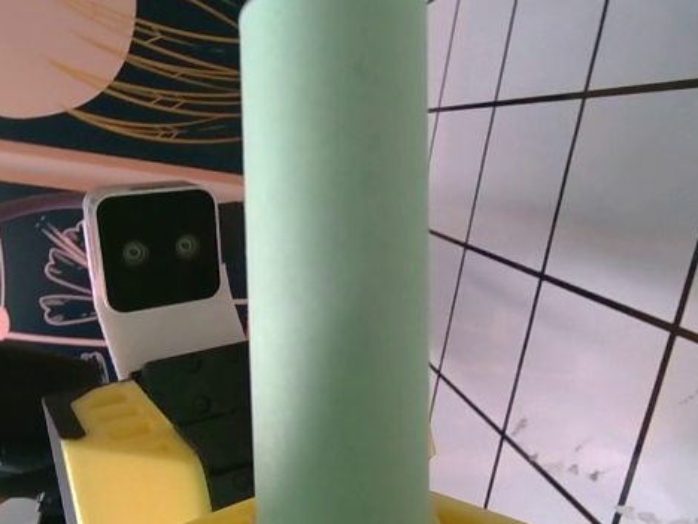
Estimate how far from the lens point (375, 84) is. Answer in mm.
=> approx. 52 mm
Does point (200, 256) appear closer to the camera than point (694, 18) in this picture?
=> yes
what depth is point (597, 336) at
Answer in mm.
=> approx. 292 mm
